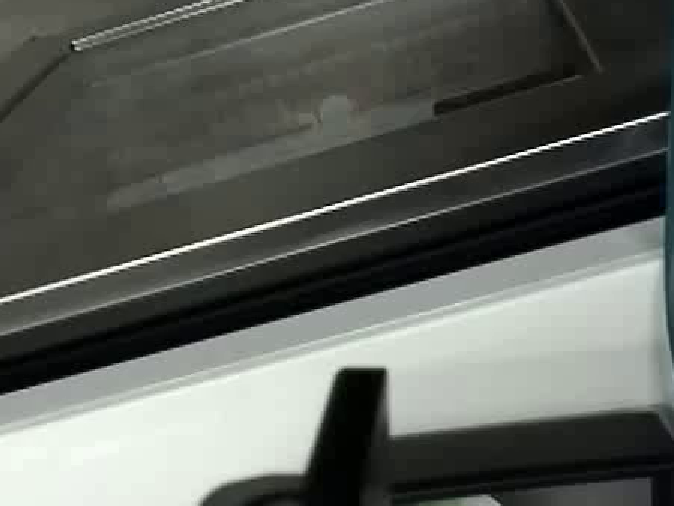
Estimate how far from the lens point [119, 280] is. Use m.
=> 0.521 meters.
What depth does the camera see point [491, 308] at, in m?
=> 0.461 meters.
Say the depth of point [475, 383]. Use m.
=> 0.476 meters.
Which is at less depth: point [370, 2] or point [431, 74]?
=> Point [431, 74].
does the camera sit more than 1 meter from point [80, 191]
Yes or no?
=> No.
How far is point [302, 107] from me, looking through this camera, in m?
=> 0.785 meters.
